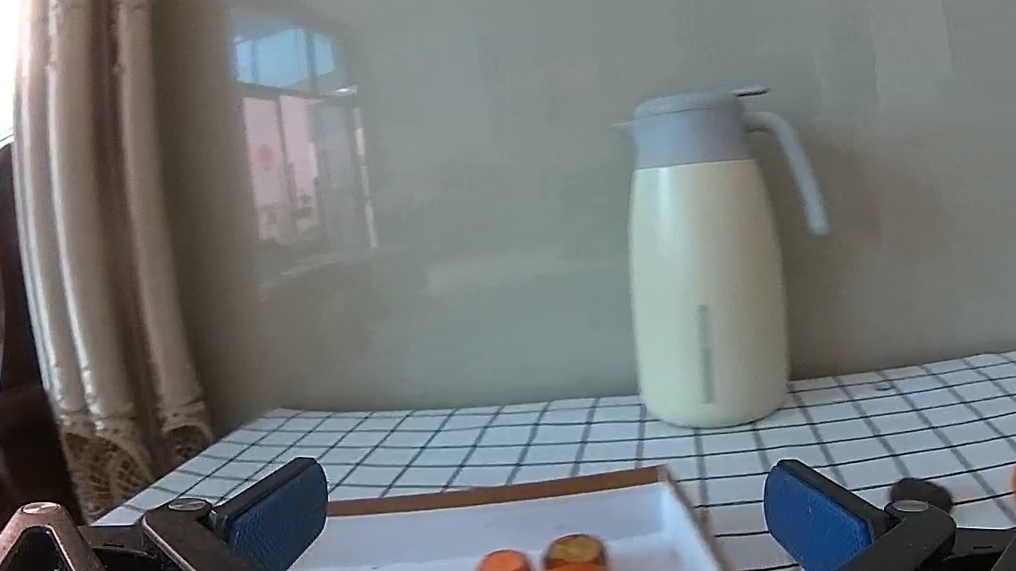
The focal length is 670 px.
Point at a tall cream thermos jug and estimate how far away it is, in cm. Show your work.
Location: (705, 253)
Edges: (718, 92), (740, 423)
Size in the image = √((740 - 718)² + (423 - 92)²) = 332 px
Real size ≈ 26.7 cm
Distance = focal length · real size / size in the image = 670 · 26.7 / 332 = 53.9 cm
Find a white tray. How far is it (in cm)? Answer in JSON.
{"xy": [392, 563], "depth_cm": 36.9}
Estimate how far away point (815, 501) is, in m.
0.115
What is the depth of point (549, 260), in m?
0.656
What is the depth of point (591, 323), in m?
0.658
